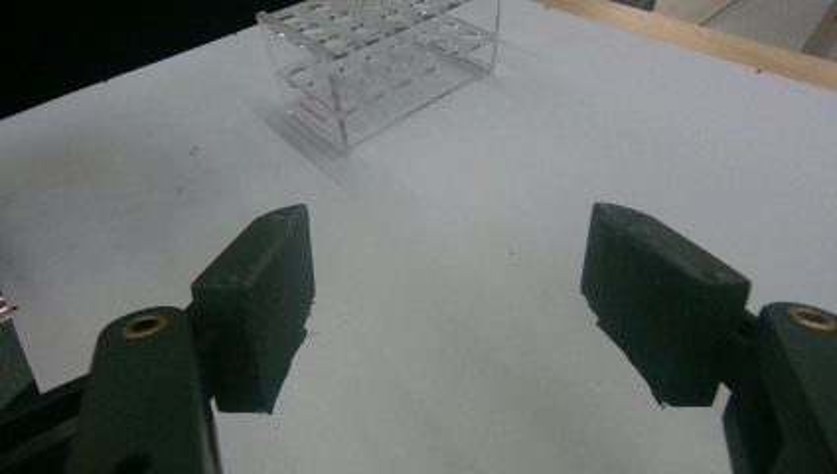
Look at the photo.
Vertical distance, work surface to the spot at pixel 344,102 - 3.5 cm
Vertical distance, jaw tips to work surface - 9.7 cm
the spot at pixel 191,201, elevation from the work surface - 0.0 cm
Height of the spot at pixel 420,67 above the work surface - 2.8 cm
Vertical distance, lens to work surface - 18.8 cm
